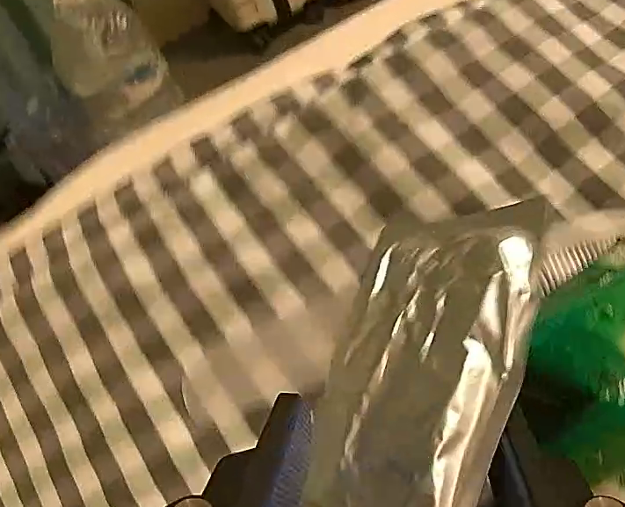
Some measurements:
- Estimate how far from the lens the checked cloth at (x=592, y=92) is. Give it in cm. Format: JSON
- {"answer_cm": 15.0}
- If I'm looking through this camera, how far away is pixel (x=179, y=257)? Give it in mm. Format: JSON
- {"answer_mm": 172}
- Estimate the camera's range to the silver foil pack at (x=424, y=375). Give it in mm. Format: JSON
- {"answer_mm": 88}
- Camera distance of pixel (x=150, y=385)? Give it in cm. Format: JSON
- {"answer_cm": 15.5}
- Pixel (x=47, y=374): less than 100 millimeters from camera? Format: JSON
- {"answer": false}
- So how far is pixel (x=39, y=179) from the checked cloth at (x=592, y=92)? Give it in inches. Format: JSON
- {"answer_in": 53.5}
